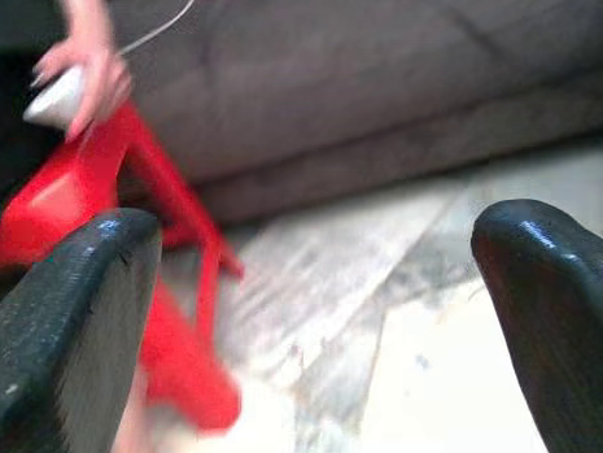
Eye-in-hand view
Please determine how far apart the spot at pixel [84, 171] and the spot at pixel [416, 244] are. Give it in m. 0.549 metres.
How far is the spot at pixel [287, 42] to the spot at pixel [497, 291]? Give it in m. 0.699 metres.
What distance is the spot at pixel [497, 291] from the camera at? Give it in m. 0.096 metres.
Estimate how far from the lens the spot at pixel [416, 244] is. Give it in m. 0.895 metres.
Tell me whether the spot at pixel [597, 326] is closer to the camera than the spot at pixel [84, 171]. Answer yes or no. Yes.
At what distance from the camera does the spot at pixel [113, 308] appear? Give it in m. 0.076 metres.
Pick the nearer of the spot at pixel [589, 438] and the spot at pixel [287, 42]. The spot at pixel [589, 438].
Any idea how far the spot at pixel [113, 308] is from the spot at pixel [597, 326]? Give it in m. 0.065 metres.
